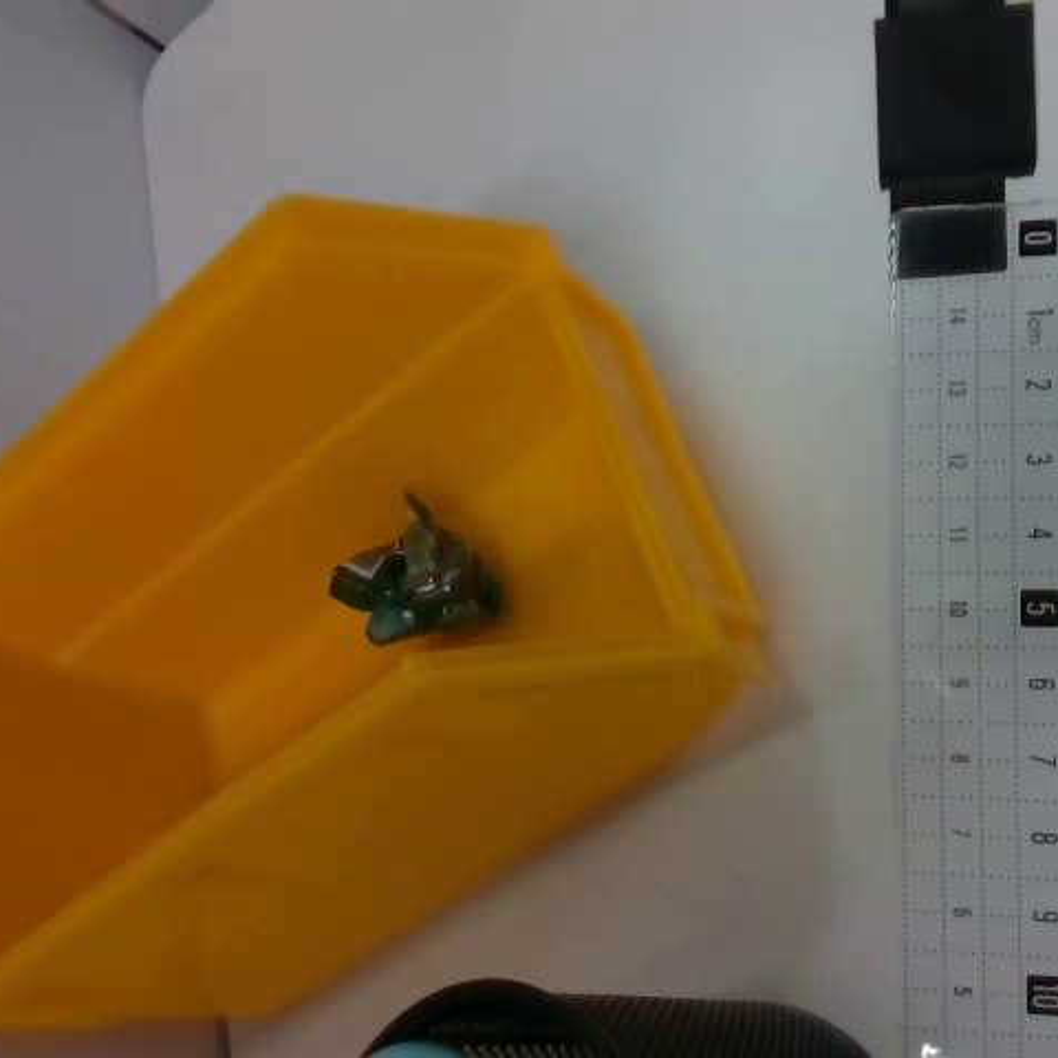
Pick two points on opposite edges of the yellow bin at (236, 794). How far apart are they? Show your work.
Actual span ≈ 16.6 cm
Edge pixels: (105, 366), (450, 896)
Span in pixels = √((450 − 105)² + (896 − 366)²) = 632 px
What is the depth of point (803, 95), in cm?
40.6
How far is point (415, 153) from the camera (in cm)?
50.2
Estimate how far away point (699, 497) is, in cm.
34.7
